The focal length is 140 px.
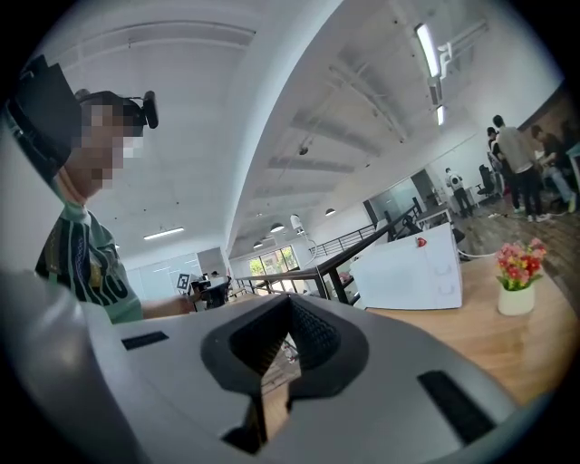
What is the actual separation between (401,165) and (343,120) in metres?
3.523

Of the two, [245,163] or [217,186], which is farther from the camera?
[217,186]

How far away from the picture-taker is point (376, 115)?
245.2cm

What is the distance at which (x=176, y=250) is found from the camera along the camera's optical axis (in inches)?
155.29

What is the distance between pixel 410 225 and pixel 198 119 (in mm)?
3769

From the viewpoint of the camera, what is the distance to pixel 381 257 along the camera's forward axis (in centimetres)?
51.5

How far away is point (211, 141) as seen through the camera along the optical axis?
220.4 cm

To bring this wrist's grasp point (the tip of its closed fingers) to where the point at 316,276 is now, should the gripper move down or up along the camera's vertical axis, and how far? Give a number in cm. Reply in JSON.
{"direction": "down", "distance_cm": 27.3}

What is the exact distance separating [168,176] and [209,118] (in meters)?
1.762

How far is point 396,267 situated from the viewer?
455mm

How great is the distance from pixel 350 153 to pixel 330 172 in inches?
43.05

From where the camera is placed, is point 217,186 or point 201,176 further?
point 217,186

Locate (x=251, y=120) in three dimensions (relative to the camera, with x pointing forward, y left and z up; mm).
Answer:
(1144, 402, 1120)

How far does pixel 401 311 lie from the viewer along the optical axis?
0.440m

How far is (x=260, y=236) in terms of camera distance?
23.361ft

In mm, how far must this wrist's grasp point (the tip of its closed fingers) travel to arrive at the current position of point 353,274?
635

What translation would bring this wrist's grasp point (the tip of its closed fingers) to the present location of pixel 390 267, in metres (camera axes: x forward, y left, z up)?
(0.371, -0.410, -0.101)

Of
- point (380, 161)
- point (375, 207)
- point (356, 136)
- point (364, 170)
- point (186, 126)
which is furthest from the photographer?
point (375, 207)

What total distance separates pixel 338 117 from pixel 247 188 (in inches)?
110.14

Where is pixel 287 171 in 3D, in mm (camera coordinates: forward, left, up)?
(4131, 105, 1849)

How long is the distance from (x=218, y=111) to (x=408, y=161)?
626.7 cm

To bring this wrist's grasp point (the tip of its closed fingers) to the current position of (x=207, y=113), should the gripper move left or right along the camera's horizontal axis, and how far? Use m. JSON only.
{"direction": "left", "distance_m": 1.365}

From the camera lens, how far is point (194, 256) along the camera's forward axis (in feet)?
13.830

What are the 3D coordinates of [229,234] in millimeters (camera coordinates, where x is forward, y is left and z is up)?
(3298, 1554, -104)

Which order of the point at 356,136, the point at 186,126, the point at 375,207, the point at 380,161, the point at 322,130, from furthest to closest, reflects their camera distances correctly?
1. the point at 375,207
2. the point at 380,161
3. the point at 356,136
4. the point at 322,130
5. the point at 186,126

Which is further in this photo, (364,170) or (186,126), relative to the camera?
(364,170)

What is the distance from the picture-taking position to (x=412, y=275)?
0.400 metres
